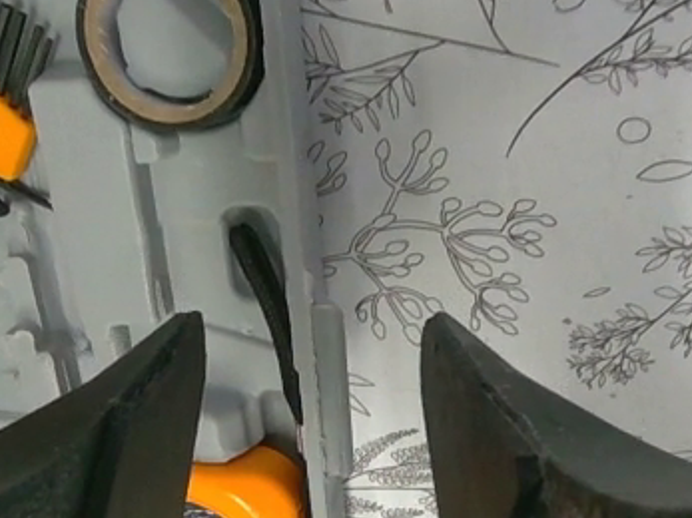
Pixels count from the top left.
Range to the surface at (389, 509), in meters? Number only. 0.217
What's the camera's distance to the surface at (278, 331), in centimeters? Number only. 18.8
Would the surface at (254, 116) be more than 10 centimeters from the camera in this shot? Yep
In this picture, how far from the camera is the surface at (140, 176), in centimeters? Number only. 18.1
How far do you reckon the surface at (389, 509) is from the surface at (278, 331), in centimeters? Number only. 6.5
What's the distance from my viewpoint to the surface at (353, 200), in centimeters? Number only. 18.6
